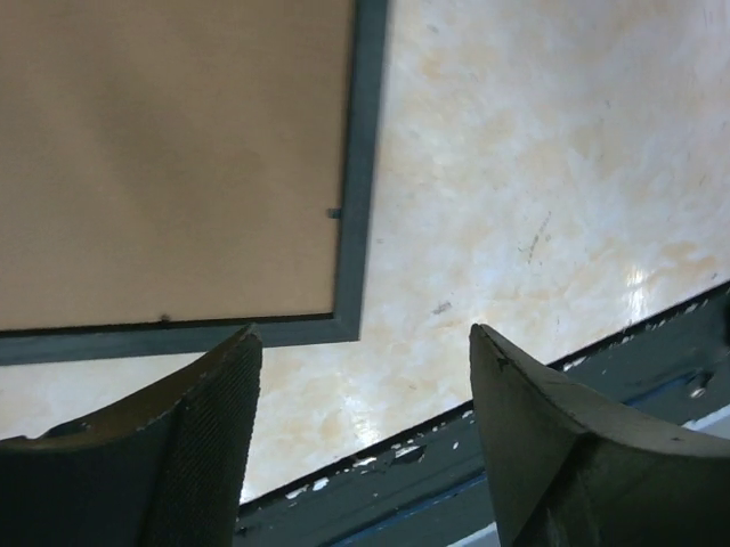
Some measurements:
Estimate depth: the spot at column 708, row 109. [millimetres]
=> Around 281 mm.
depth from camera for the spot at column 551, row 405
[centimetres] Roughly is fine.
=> Around 9 cm.
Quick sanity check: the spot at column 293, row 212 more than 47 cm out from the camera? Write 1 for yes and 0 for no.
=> 0
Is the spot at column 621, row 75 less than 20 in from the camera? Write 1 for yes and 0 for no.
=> 1
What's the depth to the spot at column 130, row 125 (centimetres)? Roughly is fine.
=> Around 21 cm.
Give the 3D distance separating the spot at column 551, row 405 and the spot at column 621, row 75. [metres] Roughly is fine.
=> Around 0.24 m.
